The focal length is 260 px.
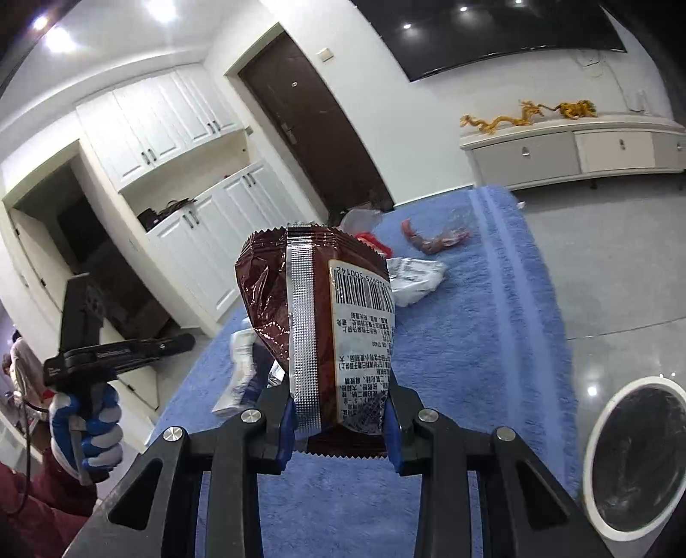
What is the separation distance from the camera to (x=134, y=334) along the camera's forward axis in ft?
7.988

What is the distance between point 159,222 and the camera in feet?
5.171

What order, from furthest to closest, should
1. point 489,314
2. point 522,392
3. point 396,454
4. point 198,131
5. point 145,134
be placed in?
point 198,131 → point 145,134 → point 489,314 → point 522,392 → point 396,454

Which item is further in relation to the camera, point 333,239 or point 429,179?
point 429,179

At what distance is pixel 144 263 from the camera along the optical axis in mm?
1588

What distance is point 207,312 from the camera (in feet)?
5.734

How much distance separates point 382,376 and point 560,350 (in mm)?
159

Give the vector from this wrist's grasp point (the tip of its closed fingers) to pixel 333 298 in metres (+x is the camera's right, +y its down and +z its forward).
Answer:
(-0.003, -0.037, -0.033)

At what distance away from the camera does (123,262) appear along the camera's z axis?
7.304 ft

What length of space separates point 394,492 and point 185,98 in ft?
9.006

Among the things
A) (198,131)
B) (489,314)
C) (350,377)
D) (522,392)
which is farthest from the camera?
(198,131)

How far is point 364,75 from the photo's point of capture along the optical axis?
1139mm

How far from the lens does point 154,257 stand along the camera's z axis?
145.2 cm

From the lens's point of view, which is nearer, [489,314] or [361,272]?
[361,272]

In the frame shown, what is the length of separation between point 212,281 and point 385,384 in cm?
196.2

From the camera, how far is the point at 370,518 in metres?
0.131

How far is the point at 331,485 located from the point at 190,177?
2.515 meters

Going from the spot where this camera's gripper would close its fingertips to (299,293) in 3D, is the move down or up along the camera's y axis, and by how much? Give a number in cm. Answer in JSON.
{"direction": "up", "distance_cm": 3.9}

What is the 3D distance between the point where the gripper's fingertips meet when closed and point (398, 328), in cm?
14.9

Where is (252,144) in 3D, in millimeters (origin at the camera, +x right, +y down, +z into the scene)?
(-859, -1528, 2196)

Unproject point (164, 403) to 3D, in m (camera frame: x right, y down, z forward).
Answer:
(-1.231, 0.730, 1.456)

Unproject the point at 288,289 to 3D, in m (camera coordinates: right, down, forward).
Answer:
(-0.018, -0.004, 0.094)

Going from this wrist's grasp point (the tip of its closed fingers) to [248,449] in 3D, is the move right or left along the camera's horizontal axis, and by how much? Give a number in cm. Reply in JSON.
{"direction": "left", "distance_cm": 2.7}

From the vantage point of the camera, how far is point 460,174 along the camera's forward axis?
135.9 centimetres

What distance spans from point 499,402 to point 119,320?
3.315m

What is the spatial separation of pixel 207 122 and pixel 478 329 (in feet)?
8.411

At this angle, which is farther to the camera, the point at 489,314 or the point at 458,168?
the point at 458,168
